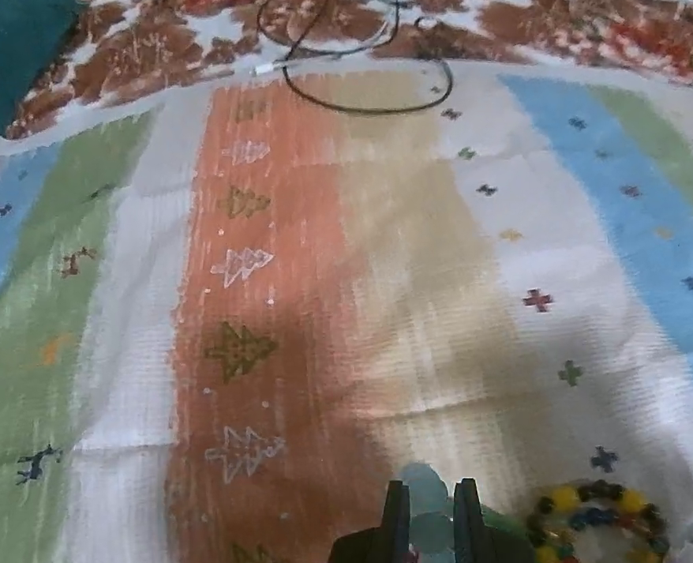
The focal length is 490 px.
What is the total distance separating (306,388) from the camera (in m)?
0.261

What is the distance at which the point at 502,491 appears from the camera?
0.709ft

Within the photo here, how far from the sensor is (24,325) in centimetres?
30.6

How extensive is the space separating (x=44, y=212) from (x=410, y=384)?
37.3 centimetres

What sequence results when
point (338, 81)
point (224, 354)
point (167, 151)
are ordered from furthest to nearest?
point (338, 81) → point (167, 151) → point (224, 354)

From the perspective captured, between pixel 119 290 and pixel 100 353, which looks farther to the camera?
pixel 119 290

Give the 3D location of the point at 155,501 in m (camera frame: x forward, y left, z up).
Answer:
(0.216, 0.102, -0.105)

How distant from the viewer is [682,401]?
23.7 centimetres

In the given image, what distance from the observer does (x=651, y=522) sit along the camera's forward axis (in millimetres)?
192

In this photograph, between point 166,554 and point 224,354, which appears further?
point 224,354

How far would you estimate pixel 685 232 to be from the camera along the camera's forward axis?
0.342 meters

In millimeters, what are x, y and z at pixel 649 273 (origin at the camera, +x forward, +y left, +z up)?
(308, -220, 14)

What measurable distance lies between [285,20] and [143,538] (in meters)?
0.629

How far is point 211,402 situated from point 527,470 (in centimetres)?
17.4

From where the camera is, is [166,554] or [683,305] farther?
[683,305]

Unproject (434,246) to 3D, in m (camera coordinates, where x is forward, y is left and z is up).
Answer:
(0.329, -0.059, 0.024)

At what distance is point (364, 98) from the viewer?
0.468 m

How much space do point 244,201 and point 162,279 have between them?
0.290 ft

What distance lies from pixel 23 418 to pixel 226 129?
0.302 m

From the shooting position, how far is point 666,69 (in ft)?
1.943

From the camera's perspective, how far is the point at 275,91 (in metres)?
0.485

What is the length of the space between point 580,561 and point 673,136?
0.493m

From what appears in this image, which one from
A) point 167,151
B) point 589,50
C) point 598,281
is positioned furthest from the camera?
point 589,50
